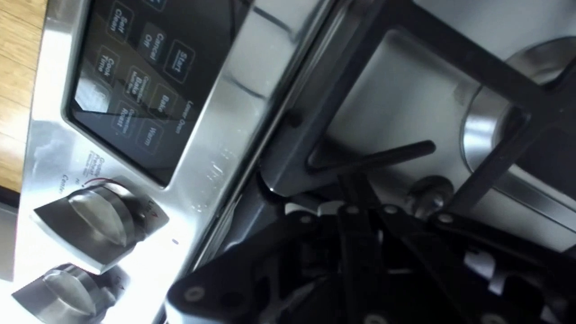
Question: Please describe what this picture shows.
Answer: The picture shows a close, tilted view of a kitchen appliance with a shiny metal front, with a dark gripper at the bottom edge.

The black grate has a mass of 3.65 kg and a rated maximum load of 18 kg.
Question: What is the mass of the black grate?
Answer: The black grate has a mass of 3.65 kg.

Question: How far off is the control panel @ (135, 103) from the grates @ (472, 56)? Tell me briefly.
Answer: ~17.9 cm

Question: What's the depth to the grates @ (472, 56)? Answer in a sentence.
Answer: The depth is 14.9 cm.

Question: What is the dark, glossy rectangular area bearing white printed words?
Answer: It is the control panel of the oven.

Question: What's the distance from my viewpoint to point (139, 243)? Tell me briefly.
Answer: Maybe 22.0 cm.

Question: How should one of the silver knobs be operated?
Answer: Grip it firmly and turn it gently.

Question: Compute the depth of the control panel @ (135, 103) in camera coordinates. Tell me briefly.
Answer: 19.4 cm or so.

